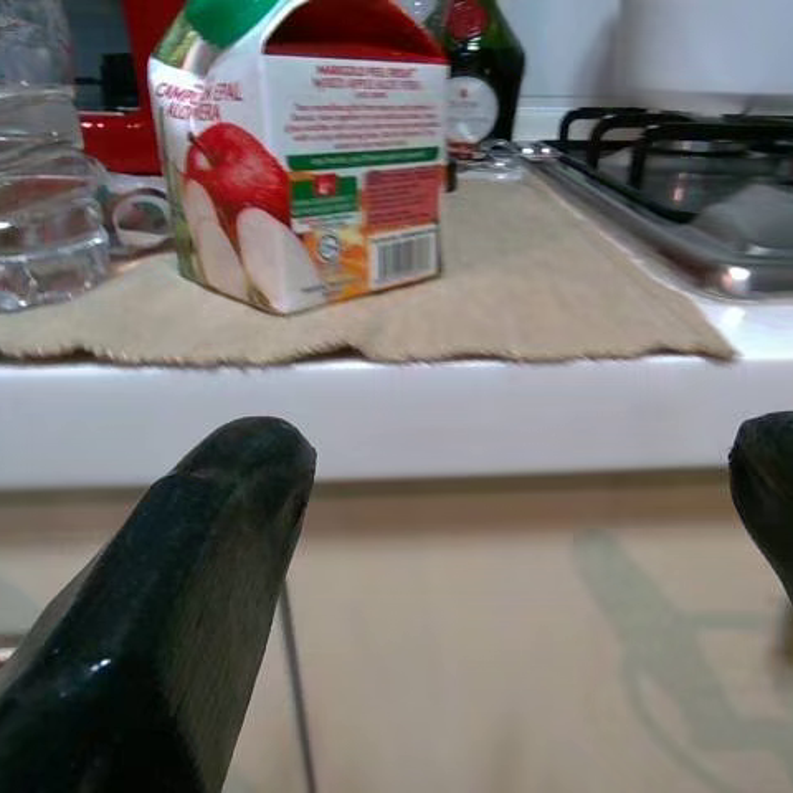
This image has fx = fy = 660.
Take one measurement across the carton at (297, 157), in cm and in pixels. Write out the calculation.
Real size ≈ 8.9 cm
Edge pixels: (161, 157), (446, 157)
Apparent size = 446 − 161 = 285 px
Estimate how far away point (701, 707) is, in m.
0.27
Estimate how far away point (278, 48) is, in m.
0.17
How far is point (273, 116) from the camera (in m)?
0.17
